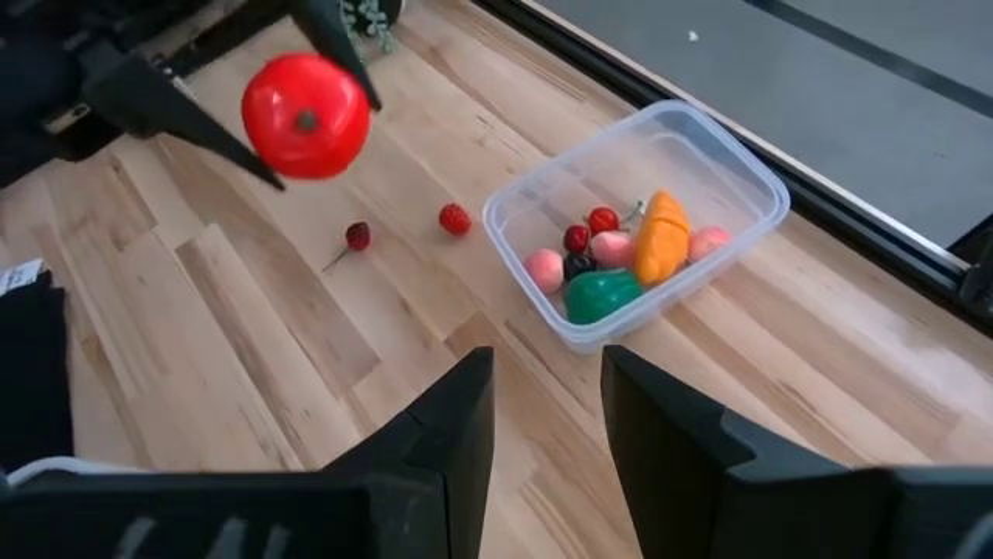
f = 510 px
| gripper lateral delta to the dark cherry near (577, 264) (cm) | 4.2 right |
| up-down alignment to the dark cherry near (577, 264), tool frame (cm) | 6.7 down |
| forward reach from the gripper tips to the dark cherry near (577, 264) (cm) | 26.4 |
